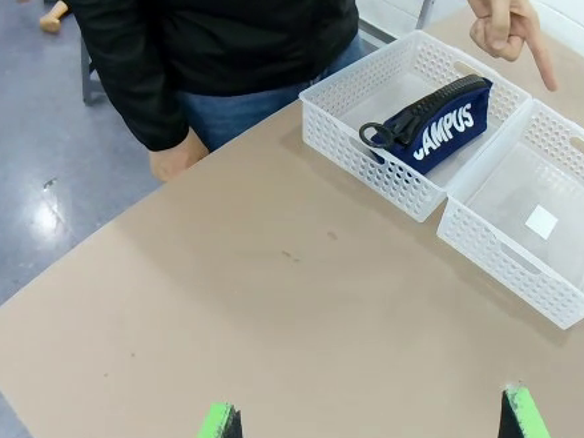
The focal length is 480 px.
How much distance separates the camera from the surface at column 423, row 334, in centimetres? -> 46.8 cm
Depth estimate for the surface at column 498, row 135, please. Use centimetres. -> 55.9 cm
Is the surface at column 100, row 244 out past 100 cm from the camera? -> no
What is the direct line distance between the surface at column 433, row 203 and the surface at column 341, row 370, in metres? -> 0.215 m
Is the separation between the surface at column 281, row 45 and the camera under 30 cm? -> no
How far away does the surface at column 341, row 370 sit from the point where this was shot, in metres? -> 0.438 m
